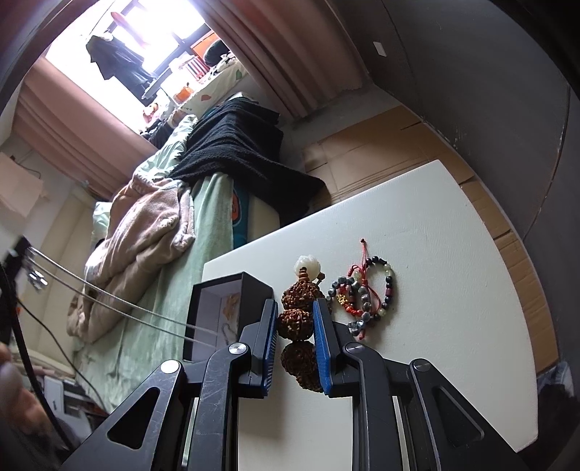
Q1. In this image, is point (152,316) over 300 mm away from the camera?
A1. Yes.

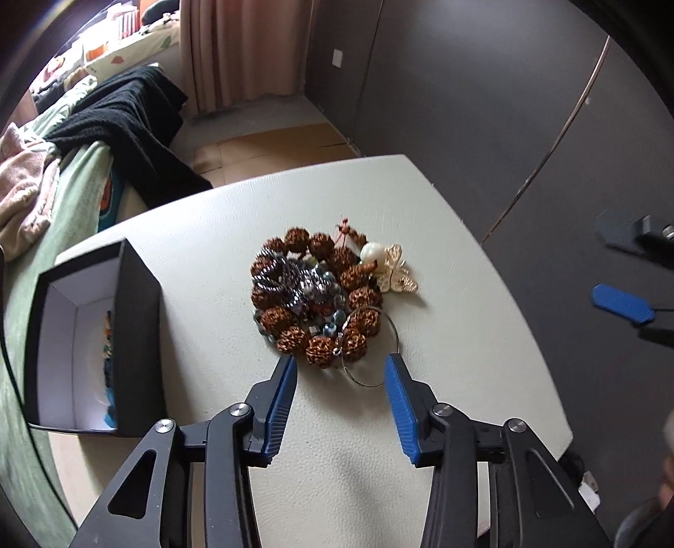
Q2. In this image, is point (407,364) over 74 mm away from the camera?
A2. Yes.

